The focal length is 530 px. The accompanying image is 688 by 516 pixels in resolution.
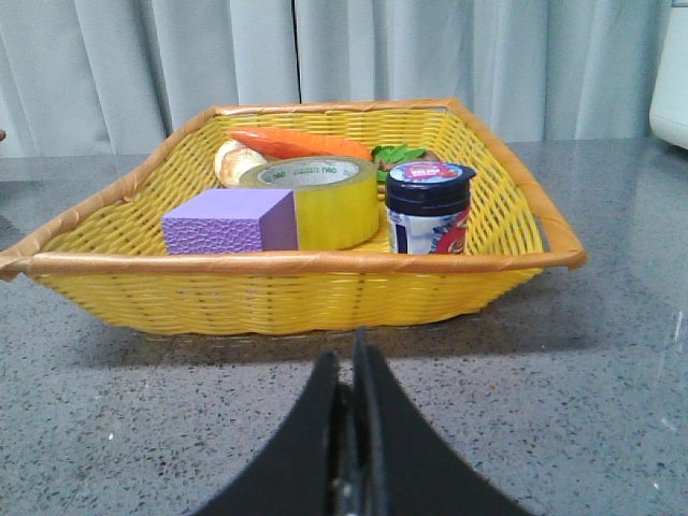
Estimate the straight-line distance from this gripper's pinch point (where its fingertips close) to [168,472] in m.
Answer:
0.139

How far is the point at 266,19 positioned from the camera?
69.0cm

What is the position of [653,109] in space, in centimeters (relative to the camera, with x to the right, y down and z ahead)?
(38.0, -16.6, 64.9)

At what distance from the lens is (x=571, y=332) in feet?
0.972

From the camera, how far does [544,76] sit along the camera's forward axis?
0.697m

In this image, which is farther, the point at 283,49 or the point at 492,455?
the point at 283,49

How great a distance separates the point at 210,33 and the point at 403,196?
547mm

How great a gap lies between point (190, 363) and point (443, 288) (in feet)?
0.461

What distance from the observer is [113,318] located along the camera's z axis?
0.290 metres

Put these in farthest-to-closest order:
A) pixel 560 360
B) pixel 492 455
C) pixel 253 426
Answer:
pixel 560 360 → pixel 253 426 → pixel 492 455

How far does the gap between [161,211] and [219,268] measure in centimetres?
19.7

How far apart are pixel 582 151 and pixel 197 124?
47.0 centimetres

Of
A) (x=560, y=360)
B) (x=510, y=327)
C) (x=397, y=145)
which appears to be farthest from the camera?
(x=397, y=145)

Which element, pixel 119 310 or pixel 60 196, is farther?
pixel 60 196

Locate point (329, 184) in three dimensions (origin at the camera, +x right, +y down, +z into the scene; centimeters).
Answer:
(-0.8, -4.5, 38.6)

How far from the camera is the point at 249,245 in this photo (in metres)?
0.291

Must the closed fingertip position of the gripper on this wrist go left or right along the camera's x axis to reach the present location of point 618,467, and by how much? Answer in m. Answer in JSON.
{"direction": "right", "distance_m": 0.106}

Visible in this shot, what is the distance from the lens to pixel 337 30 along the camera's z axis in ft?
2.282

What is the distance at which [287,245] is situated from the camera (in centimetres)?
32.9

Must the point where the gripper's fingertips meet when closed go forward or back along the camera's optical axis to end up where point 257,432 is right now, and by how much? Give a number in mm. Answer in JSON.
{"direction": "forward", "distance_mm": 120}

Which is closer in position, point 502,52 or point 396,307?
point 396,307

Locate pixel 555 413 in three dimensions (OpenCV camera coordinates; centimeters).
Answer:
(9.6, 7.5, 23.9)

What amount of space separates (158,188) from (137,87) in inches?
14.25

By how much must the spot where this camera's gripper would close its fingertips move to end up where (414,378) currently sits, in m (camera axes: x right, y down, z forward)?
(0.034, 0.035, 0.149)

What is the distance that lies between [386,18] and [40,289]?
20.44 inches

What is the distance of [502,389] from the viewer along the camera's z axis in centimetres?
25.5

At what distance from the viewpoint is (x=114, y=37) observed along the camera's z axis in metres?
0.706
